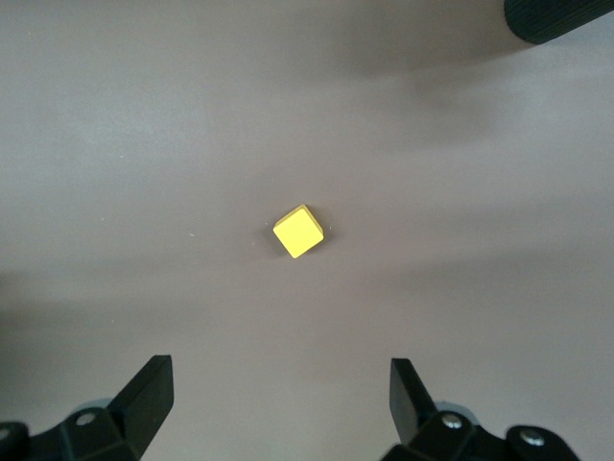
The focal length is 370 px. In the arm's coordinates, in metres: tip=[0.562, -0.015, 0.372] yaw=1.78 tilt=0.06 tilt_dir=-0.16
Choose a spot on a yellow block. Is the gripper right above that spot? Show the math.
Yellow block: pixel (299, 232)
Going straight down, the gripper lands at: (304, 234)
Error right in the picture ≈ -0.006 m
Error up in the picture ≈ 0.002 m
Picture right, in the arm's axes = (cos(yaw), sin(yaw)) = (cos(1.78), sin(1.78)) = (-0.208, 0.978)
Picture up, in the arm's axes = (-sin(yaw), cos(yaw)) = (-0.978, -0.208)
Move = error right * picture right + error up * picture up = -0.006 * (-0.208, 0.978) + 0.002 * (-0.978, -0.208) = (-0.001, -0.006) m
Goal = tip + move = (0.562, -0.015) + (-0.001, -0.006) = (0.561, -0.021) m
Distance to move = sqrt((-0.001)^2 + (-0.006)^2) = 0.006 m
Lined up (within 0.02 m)? 0.006 < 0.02, so yes
